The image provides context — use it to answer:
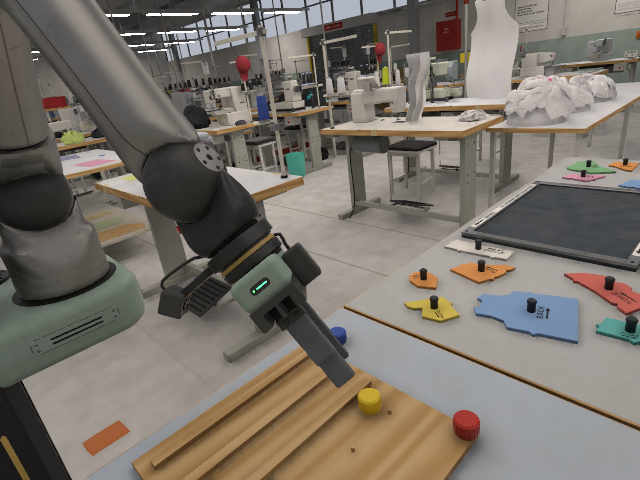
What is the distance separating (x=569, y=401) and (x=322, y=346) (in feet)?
1.17

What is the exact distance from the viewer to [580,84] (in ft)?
10.09

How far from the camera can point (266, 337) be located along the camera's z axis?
79.48 inches

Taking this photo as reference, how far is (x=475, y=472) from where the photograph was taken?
0.44 m

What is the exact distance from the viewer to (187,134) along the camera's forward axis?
0.37m

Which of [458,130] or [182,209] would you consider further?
[458,130]

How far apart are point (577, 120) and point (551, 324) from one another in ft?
8.79

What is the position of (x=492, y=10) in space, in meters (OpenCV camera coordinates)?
(1.407, -1.873, 3.379)

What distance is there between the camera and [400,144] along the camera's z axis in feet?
12.27

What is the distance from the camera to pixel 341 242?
303.8 cm

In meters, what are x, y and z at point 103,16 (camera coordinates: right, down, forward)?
(-0.197, -0.204, 0.377)

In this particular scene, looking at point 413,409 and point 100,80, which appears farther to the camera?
point 413,409

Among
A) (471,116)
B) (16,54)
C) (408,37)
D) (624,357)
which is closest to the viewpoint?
(16,54)

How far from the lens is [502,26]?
3.40 m

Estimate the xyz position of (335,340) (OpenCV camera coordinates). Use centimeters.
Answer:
(1.6, 10.3, 42.4)

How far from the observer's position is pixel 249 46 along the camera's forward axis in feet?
46.45

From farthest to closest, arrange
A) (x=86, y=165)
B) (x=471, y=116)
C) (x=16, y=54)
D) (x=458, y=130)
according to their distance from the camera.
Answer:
(x=86, y=165), (x=471, y=116), (x=458, y=130), (x=16, y=54)

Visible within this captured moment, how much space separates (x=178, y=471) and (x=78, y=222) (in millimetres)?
449

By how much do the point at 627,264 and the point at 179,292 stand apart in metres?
0.78

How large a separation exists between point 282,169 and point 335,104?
4.07 m

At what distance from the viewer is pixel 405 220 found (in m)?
3.29

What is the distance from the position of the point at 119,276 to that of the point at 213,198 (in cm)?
45.5

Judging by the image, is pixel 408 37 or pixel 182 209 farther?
pixel 408 37
